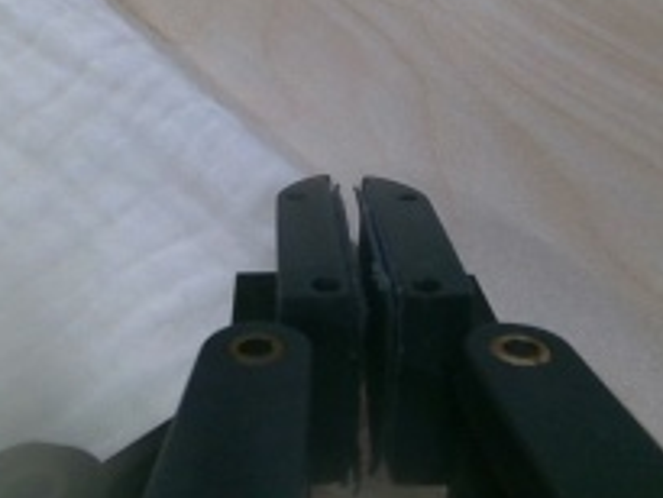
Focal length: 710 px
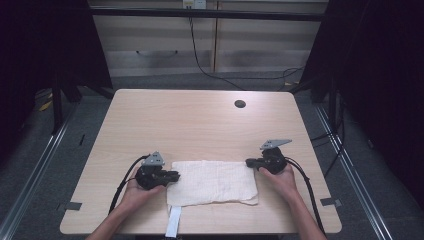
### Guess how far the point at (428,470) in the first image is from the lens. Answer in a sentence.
By my estimate, the point at (428,470) in the first image is 79 mm from the camera.

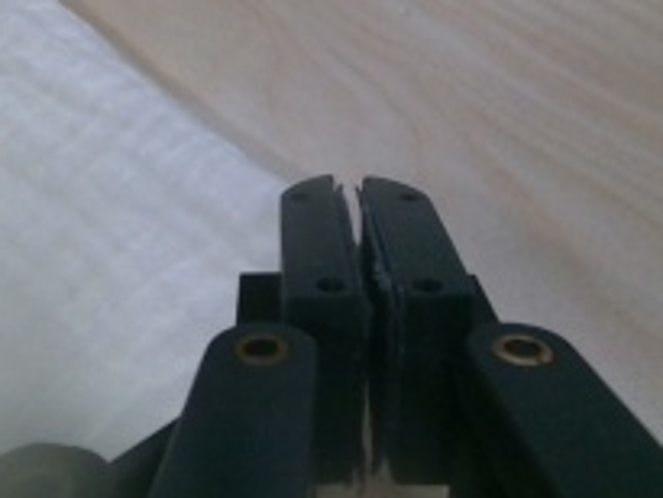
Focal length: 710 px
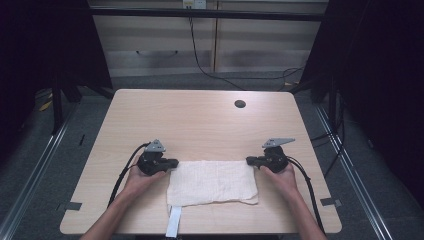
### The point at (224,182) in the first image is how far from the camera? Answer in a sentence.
The point at (224,182) in the first image has a depth from the camera of 125 mm.

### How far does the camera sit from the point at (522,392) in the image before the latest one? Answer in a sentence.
Relative to the camera, the point at (522,392) in the image before the latest one sits at a depth of 65 mm.

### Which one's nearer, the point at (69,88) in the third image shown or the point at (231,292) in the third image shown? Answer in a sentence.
Of the point at (69,88) in the third image shown and the point at (231,292) in the third image shown, the camera is closer to the point at (231,292) in the third image shown.

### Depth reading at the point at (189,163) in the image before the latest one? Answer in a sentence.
The scene depth at the point at (189,163) in the image before the latest one is 144 mm.

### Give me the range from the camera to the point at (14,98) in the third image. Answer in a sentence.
The scene depth at the point at (14,98) in the third image is 159 mm.

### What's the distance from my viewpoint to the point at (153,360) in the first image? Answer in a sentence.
The point at (153,360) in the first image is at a depth of 94 mm.

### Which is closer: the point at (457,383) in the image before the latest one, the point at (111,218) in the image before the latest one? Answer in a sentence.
For the point at (457,383) in the image before the latest one versus the point at (111,218) in the image before the latest one, closer to the camera is the point at (457,383) in the image before the latest one.

